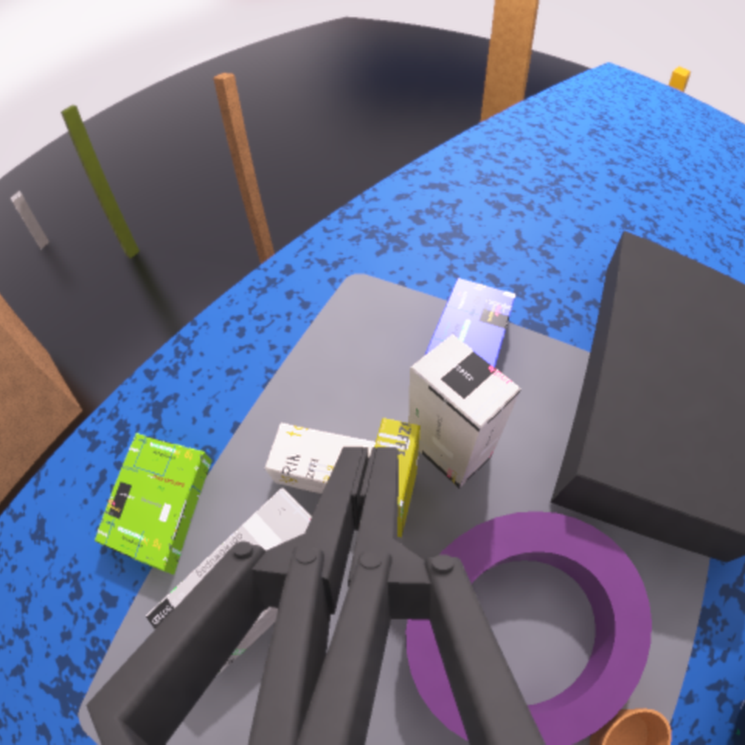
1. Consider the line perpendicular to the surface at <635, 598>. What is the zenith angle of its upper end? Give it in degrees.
0 degrees
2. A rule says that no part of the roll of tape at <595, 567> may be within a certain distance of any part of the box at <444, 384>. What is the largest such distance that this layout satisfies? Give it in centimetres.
2.6 centimetres
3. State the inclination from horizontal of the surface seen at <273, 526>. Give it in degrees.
0 degrees
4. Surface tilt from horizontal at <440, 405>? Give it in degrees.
89 degrees
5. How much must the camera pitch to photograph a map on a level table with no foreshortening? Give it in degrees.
34 degrees
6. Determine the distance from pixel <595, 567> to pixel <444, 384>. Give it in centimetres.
11.3 centimetres
